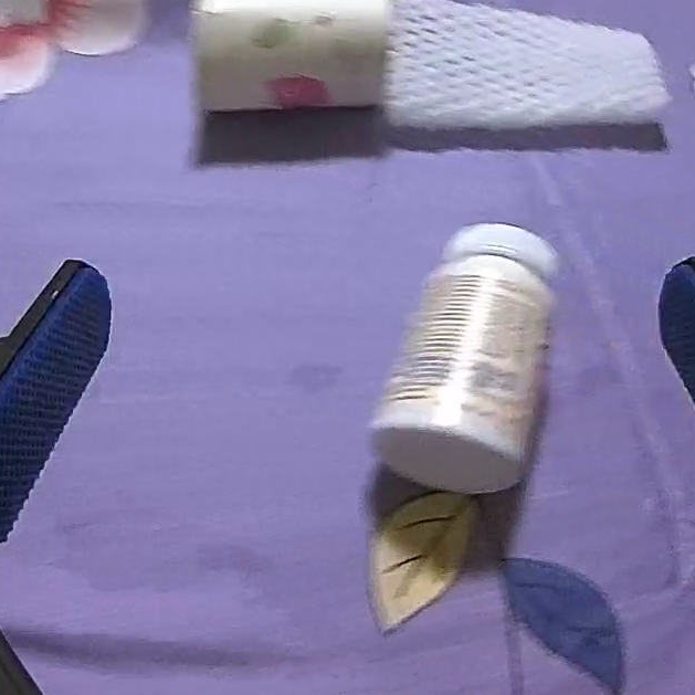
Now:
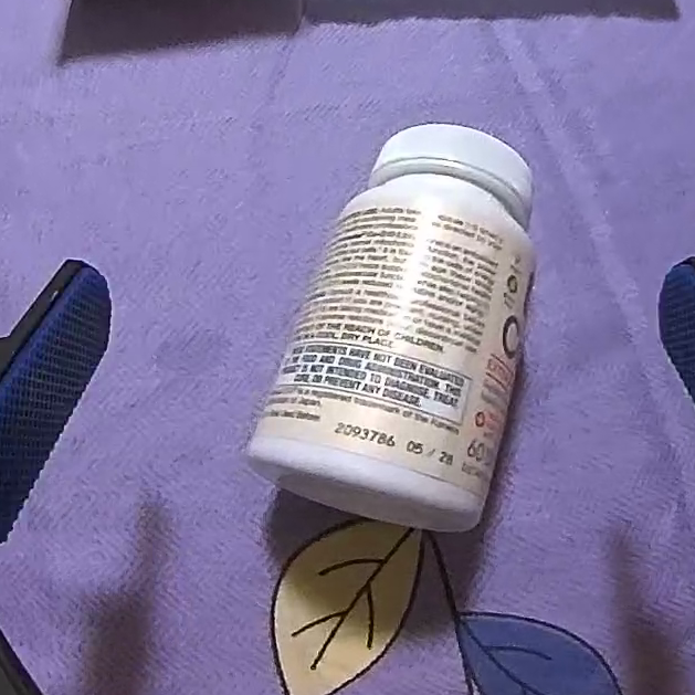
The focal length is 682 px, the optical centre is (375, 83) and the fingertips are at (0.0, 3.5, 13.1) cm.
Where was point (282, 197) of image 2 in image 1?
[373, 273]
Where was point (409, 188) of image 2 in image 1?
[473, 263]
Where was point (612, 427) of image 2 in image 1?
[609, 435]
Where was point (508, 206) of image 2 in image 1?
[541, 276]
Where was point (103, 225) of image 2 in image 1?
[242, 287]
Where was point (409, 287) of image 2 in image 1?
[479, 321]
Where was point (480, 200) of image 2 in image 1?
[522, 272]
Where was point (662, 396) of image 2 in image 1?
[646, 416]
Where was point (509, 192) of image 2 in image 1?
[541, 268]
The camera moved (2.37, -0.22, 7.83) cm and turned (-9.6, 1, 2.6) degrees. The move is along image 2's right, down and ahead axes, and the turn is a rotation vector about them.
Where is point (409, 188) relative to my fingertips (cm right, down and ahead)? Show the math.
In image 1: (473, 263)
Lens distortion: too large to triangulate
Estimated depth ≈ 14.1 cm
Right of the camera = (x − centre x) × depth / focal length = (409 − 375) × 14.1 / 682 = 0.7 cm
Down from the camera = (y − centre y) × depth / focal length = (188 − 83) × 14.1 / 682 = 2.2 cm
Offset = (right, down, depth) − fingertips = (0.7, 2.2, 14.1) − (0.0, 3.5, 13.1) = (0.7, -1.3, 1.0) cm
Is that point where the fingertips would close? maybe
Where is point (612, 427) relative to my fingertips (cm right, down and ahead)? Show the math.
In image 1: (609, 435)
Lens distortion: too large to triangulate
Estimated depth ≈ 14.8 cm
Right of the camera ≈ 6.0 cm
Down from the camera ≈ 8.6 cm
Offset = (right, down, depth) − fingertips = (6.0, 8.6, 14.8) − (0.0, 3.5, 13.1) = (6.0, 5.1, 1.7) cm
Is that point where the fingertips would close? no
